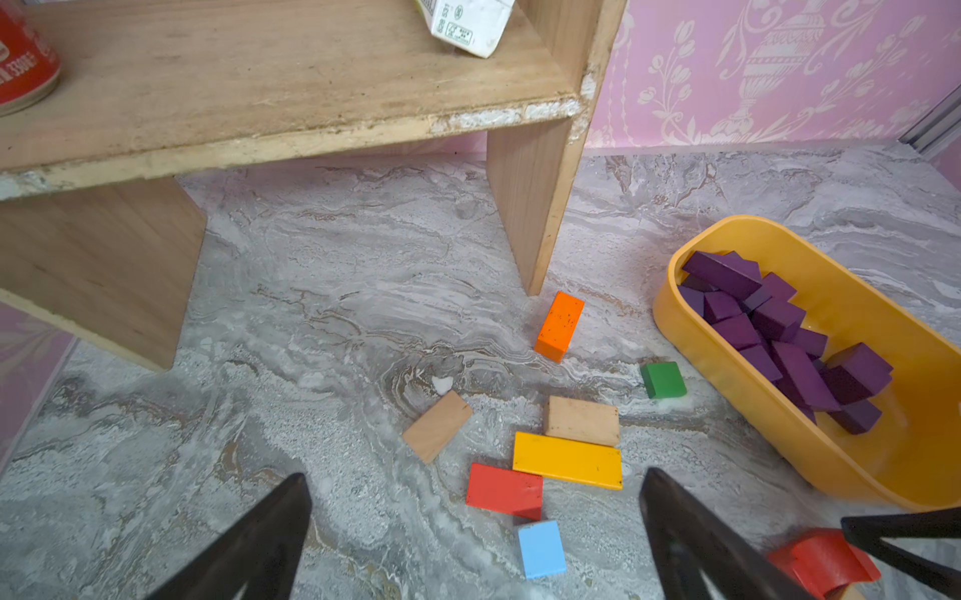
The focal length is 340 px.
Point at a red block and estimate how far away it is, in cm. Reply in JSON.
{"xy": [502, 490], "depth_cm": 27.3}
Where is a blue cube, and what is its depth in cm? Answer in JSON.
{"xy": [542, 551], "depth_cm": 24.1}
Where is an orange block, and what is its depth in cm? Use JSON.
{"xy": [562, 319], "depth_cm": 33.4}
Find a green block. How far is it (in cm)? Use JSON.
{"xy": [662, 373], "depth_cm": 32.2}
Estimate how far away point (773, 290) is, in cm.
34.8
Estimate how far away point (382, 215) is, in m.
0.444
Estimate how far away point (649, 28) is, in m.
0.408
